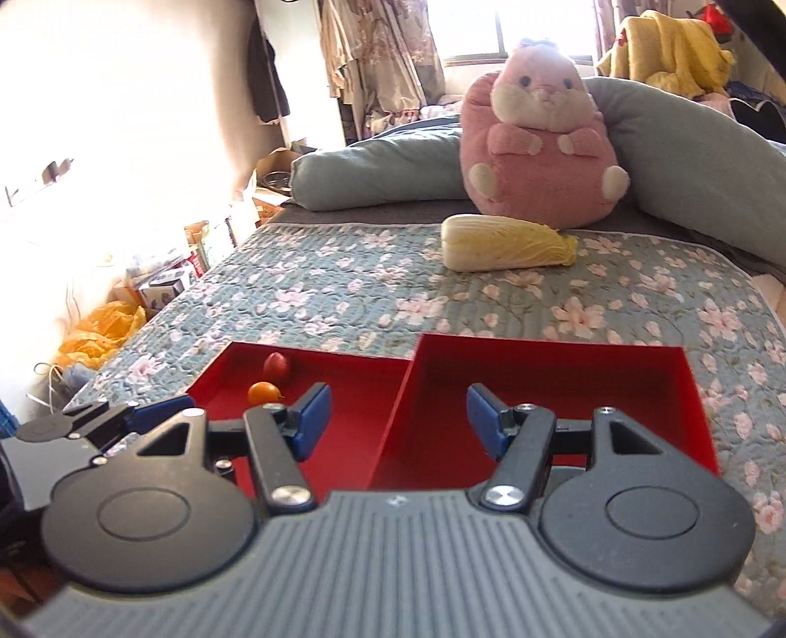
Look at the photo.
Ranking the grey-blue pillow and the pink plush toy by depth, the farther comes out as the grey-blue pillow.
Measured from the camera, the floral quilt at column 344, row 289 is 53.8 centimetres away.
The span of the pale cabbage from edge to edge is 7.2 centimetres.
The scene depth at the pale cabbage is 48.5 centimetres.
